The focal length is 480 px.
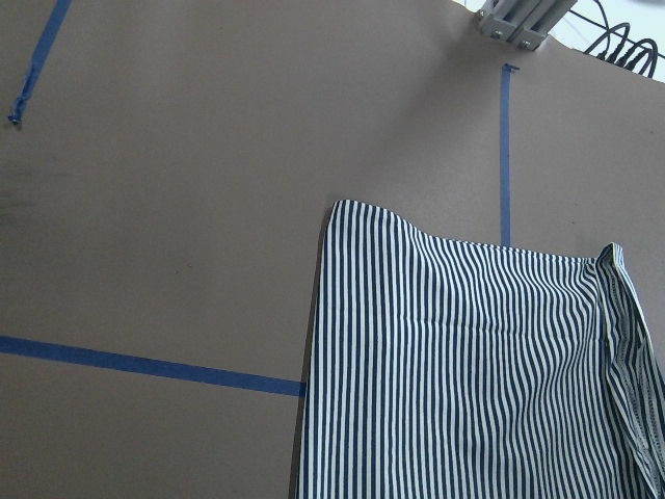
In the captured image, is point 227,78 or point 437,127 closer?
point 227,78

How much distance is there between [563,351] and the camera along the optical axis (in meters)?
0.402

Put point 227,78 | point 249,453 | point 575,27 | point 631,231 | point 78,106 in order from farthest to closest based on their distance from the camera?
point 575,27 → point 631,231 → point 227,78 → point 78,106 → point 249,453

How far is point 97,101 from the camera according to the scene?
1.199 ft

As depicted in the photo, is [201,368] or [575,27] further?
[575,27]

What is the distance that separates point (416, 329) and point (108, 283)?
0.735 ft

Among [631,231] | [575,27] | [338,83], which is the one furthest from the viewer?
[575,27]

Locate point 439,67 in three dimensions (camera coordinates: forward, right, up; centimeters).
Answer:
(47.1, 10.3, 18.0)

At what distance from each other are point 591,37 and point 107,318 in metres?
0.636

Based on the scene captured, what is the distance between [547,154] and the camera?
47.3 centimetres

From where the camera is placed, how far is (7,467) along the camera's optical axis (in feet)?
0.916

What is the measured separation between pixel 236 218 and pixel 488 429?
24.8 cm

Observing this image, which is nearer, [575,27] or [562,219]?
[562,219]

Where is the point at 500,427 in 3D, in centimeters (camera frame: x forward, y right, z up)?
(36.7, 12.7, -13.3)

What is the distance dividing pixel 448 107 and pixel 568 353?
24.5 cm

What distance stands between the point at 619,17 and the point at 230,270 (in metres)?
0.619

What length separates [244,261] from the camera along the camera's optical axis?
357mm

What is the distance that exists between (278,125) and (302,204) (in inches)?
2.85

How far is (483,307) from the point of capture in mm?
395

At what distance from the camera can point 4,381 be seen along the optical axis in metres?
0.293

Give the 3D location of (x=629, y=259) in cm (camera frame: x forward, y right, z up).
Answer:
(46.0, 28.3, -0.7)

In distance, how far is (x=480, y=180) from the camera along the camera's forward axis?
0.441 meters

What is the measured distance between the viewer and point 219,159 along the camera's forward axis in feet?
1.240
